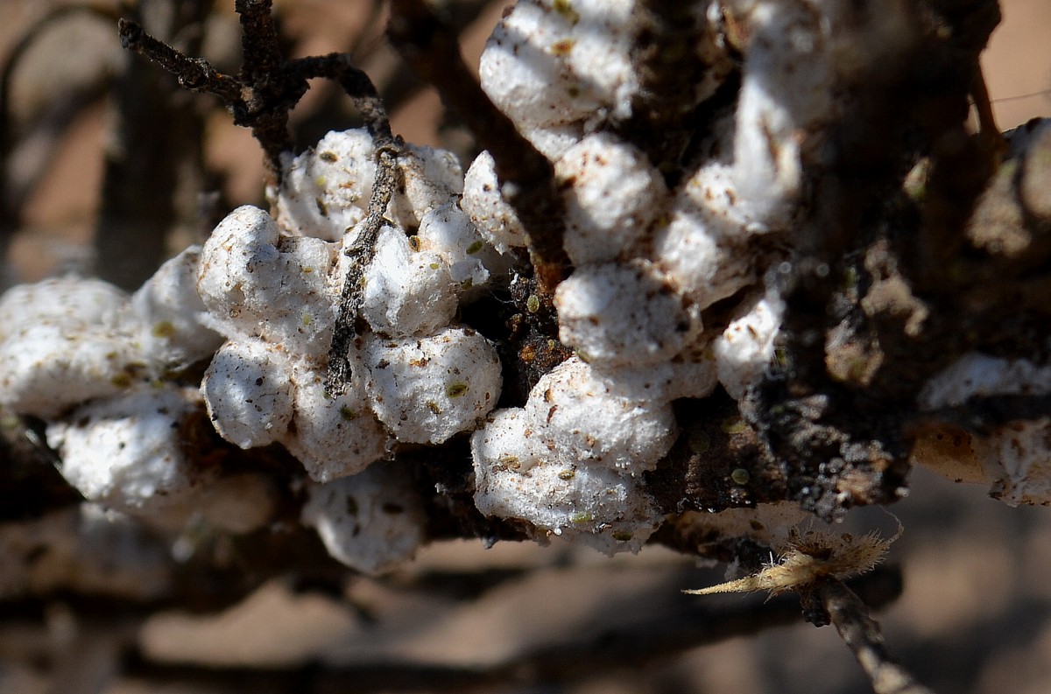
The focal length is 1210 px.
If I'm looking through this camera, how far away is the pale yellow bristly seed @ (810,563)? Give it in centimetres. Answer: 4.5cm from the camera.
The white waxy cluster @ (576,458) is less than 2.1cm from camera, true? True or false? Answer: false
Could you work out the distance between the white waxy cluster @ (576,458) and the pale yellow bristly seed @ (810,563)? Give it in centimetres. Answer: Looks like 1.0cm.
